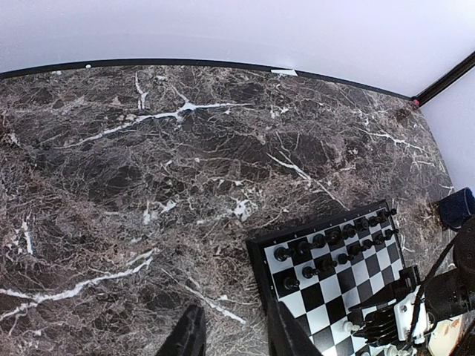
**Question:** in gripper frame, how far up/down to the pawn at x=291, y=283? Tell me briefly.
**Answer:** Shift 13.6 cm down.

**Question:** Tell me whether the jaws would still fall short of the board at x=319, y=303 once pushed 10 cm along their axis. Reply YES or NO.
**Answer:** YES

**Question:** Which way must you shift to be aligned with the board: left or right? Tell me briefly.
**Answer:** right

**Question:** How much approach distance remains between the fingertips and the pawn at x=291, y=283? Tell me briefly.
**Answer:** About 13.9 cm along the axis.

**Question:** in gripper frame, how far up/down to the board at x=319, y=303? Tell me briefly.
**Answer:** It's 17.6 cm down in the gripper's frame.

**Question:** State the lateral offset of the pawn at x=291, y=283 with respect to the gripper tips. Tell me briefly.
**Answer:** That's 6.7 cm to the right.

